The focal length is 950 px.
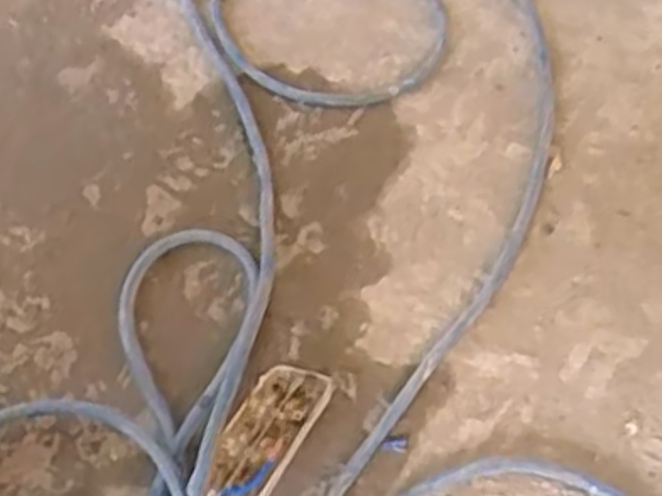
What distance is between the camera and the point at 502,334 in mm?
616

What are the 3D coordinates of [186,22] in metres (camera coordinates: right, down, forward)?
(-0.116, -0.181, 0.766)

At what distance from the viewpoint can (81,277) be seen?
0.63 metres

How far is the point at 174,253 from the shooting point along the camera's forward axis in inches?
25.28

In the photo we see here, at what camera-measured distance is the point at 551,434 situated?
579 millimetres

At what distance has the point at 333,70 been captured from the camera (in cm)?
74.1

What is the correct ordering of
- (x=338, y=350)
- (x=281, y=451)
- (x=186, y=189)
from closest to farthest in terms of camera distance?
(x=281, y=451) → (x=338, y=350) → (x=186, y=189)

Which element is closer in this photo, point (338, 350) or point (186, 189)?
point (338, 350)

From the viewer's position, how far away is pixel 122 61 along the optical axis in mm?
743

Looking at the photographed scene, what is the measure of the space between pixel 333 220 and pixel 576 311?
0.577 ft

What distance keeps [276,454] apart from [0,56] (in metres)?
0.40

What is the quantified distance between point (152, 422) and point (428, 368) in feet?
0.56

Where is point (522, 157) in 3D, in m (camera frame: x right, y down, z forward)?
(0.141, -0.066, 0.698)

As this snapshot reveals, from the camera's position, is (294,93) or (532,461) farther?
(294,93)

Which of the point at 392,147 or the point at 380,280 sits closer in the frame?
the point at 380,280

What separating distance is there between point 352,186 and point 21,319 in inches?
9.51

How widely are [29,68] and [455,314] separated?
1.244ft

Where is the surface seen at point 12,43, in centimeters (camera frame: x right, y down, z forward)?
(-24.9, -16.1, 75.3)

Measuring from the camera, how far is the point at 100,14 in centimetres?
77.4

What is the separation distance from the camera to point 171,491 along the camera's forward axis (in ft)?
1.74

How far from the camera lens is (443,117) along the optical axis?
0.72 m

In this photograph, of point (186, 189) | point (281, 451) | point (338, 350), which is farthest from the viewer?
point (186, 189)

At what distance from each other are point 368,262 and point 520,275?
10.3cm
